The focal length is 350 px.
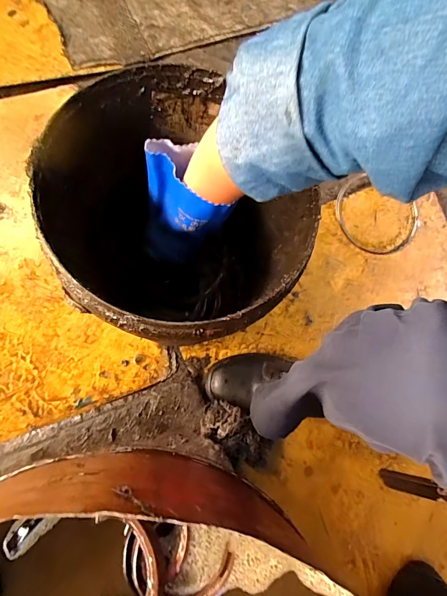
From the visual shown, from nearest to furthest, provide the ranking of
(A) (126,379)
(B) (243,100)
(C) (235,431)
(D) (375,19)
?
(D) (375,19), (B) (243,100), (C) (235,431), (A) (126,379)

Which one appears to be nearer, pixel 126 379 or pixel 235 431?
pixel 235 431

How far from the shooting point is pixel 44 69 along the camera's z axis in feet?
2.421

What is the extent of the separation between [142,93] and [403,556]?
831 millimetres

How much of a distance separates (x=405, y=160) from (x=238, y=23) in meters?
0.816

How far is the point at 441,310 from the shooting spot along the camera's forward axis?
233 millimetres

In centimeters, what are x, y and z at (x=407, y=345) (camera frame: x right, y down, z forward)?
(11.8, 3.0, 22.5)

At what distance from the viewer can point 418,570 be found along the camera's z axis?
58.1 cm

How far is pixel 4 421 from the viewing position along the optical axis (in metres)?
0.582

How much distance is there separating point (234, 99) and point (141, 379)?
0.495 meters

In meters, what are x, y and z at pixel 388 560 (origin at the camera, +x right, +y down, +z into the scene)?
(0.286, 0.458, 0.611)

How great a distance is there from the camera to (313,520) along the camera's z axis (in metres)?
0.597

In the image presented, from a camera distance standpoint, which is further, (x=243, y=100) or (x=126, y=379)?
(x=126, y=379)

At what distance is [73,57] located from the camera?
29.72 inches

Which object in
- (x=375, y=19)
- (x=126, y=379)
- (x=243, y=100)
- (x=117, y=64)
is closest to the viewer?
(x=375, y=19)

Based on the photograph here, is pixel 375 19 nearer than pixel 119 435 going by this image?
Yes

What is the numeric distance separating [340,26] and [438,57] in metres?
0.059

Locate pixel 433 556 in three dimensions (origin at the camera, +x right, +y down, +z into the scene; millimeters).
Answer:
(371, 457, 620)

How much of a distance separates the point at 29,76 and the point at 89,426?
0.717m

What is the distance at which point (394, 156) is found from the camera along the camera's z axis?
184 millimetres

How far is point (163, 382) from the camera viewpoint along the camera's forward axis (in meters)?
0.618

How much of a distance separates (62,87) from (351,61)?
75.0cm

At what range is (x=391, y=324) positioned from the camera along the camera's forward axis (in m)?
0.242
